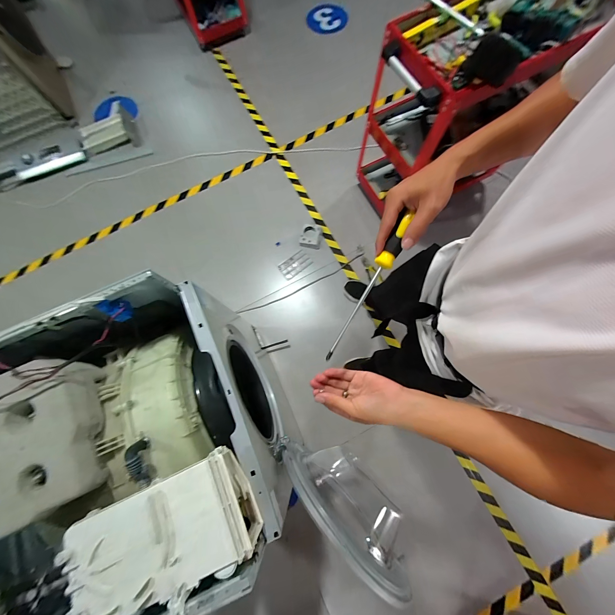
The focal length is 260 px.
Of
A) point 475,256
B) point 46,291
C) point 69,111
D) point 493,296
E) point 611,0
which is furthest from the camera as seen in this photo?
point 69,111

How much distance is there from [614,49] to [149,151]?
78.78 inches

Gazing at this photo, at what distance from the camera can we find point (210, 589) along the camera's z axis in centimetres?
40.7

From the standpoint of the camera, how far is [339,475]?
2.535ft

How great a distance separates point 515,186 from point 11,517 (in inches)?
33.91

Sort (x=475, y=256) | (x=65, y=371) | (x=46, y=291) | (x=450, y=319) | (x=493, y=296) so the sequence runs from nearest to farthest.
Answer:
1. (x=493, y=296)
2. (x=475, y=256)
3. (x=450, y=319)
4. (x=65, y=371)
5. (x=46, y=291)

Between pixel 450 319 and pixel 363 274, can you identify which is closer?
pixel 450 319

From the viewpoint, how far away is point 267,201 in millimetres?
1461

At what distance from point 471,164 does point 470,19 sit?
35.50 inches

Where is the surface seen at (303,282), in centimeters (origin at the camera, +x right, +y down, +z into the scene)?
(-1.9, -12.8, 134.3)

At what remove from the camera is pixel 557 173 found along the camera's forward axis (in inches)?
8.43

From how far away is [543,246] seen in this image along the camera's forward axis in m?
0.219

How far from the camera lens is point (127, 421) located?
21.42 inches

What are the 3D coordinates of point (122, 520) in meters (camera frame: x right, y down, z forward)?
(-0.318, 0.365, 0.445)

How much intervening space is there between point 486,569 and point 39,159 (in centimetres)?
298.2

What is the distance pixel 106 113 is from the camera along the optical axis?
1498 mm

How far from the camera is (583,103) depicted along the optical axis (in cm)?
20.1

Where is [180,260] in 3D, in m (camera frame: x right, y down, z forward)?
(-0.719, -0.266, 1.470)

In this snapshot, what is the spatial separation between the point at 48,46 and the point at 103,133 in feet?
2.480

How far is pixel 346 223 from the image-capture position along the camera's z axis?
4.650 ft

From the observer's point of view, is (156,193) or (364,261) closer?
(364,261)

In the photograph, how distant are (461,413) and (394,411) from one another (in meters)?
0.080

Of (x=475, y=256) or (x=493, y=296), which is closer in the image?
(x=493, y=296)
